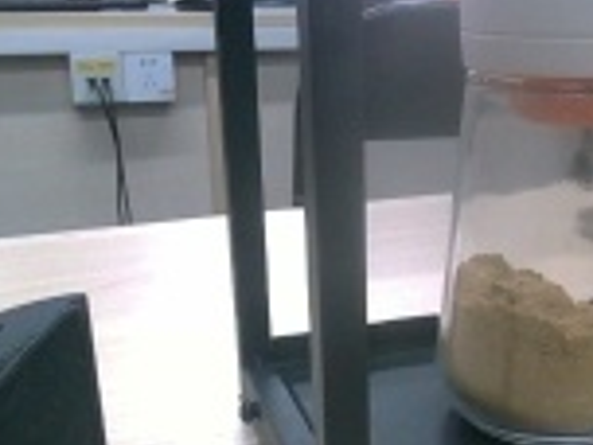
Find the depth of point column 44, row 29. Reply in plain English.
The depth at point column 44, row 29 is 157.8 centimeters.
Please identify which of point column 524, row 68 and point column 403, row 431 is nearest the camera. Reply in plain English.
Point column 524, row 68 and point column 403, row 431 differ in depth, and the closer of them is point column 524, row 68.
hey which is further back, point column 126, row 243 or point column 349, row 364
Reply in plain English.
Between point column 349, row 364 and point column 126, row 243, the one that lies farther from the camera is point column 126, row 243.
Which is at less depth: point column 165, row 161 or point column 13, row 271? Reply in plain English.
Between point column 13, row 271 and point column 165, row 161, the nearer to the camera turns out to be point column 13, row 271.
